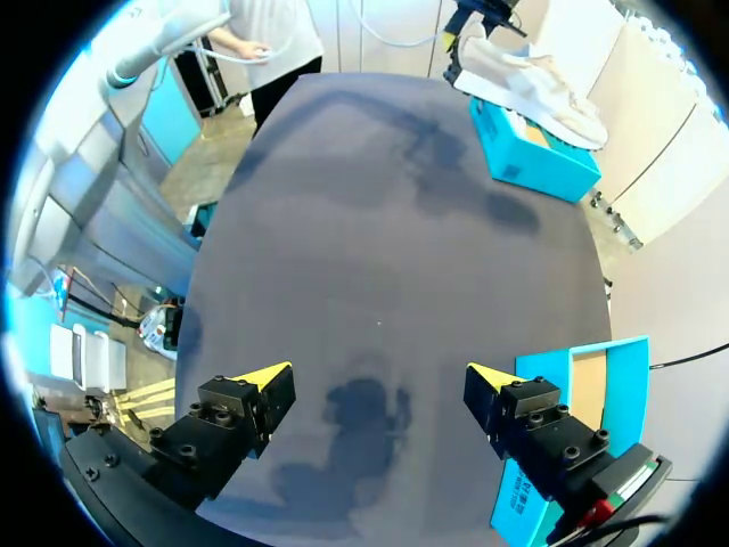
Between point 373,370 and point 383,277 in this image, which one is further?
point 383,277

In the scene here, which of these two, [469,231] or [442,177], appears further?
[442,177]

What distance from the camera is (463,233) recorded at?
17.40 inches

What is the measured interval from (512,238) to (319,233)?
38.9 cm

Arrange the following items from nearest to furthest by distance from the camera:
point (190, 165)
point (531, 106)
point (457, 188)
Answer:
point (531, 106) < point (457, 188) < point (190, 165)

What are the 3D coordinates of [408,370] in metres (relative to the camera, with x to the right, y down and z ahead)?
(0.044, 0.142, 0.356)

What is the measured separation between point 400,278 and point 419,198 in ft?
0.587

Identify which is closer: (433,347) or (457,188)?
(433,347)

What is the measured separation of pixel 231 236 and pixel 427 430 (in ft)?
1.690

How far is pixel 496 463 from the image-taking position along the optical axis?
0.978 ft

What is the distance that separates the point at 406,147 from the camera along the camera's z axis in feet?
1.705

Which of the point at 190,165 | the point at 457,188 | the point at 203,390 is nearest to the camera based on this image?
the point at 203,390

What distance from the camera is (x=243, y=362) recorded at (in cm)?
34.6

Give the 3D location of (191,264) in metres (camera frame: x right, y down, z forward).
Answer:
(-0.674, -0.055, 0.665)

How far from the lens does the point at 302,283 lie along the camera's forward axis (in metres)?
0.398

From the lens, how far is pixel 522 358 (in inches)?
13.62

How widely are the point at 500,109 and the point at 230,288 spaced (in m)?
0.707

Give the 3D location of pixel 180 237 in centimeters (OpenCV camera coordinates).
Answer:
(-67.4, -14.5, 59.4)

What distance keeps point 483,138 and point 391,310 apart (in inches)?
20.78

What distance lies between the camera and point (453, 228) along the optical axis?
0.445 meters

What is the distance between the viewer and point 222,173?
4.786 feet

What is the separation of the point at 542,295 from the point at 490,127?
43.7 cm

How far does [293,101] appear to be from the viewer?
1.971ft
